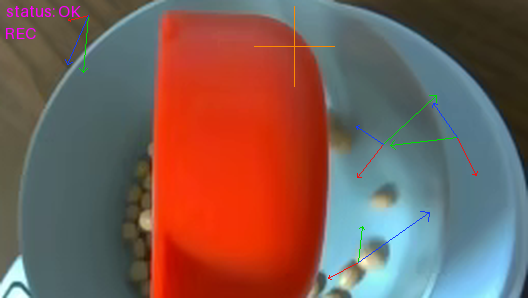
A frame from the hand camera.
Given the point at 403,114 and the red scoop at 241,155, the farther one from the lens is the point at 403,114.
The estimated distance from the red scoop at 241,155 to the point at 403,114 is 88 mm.
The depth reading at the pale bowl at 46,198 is 198 mm.
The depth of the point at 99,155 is 214 mm.
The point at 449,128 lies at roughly 205 mm from the camera.
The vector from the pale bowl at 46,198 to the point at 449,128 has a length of 121 mm.
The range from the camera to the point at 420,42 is 216 mm.
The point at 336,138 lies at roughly 206 mm from the camera.
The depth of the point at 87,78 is 199 mm.
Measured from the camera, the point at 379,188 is 201 mm away.
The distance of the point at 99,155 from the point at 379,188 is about 88 mm.
